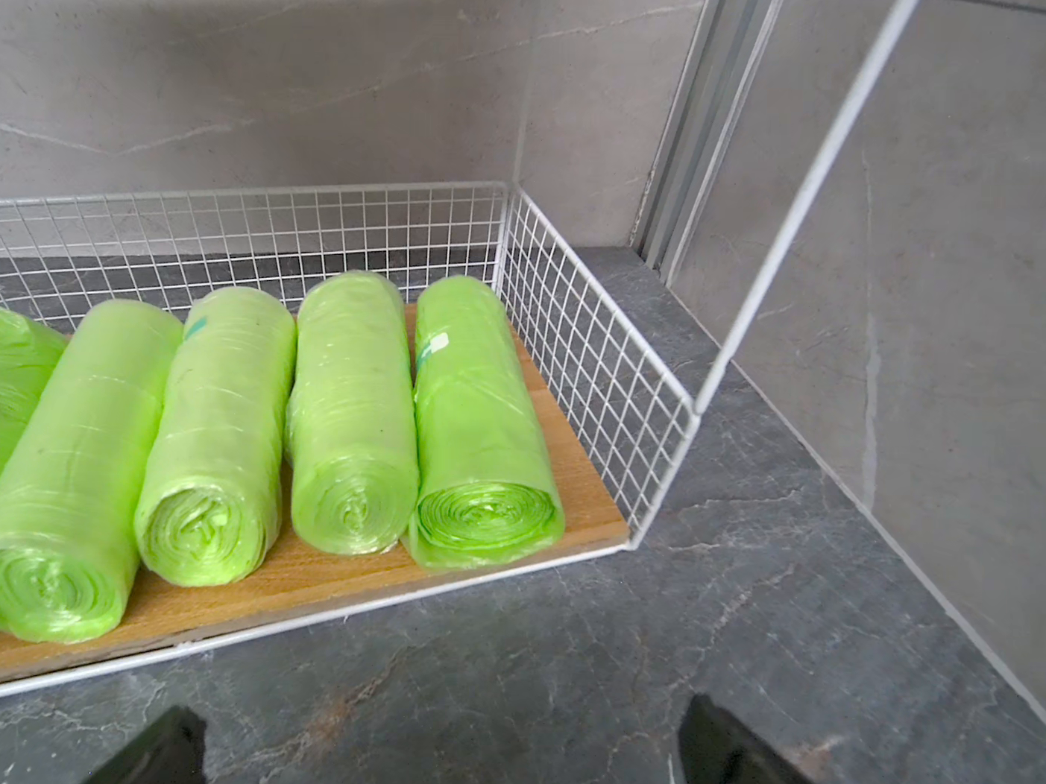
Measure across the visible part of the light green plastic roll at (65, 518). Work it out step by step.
True span ≈ 13.7 cm
Edge pixels: (22, 638), (144, 303)
Span in pixels = √((144 - 22)² + (638 - 303)²) = 357 px
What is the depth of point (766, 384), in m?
0.39
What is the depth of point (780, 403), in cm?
38.0
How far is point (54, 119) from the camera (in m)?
0.33
